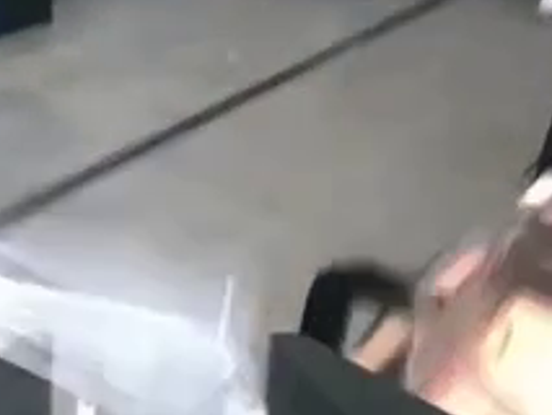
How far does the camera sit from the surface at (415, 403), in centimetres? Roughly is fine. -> 9 centimetres
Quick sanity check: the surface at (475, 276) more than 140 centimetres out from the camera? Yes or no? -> No
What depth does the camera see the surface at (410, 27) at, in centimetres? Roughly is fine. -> 379 centimetres
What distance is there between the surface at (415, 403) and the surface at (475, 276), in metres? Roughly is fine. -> 0.52 metres
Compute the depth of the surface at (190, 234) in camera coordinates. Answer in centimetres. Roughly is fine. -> 221 centimetres
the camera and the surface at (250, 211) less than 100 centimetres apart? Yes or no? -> No
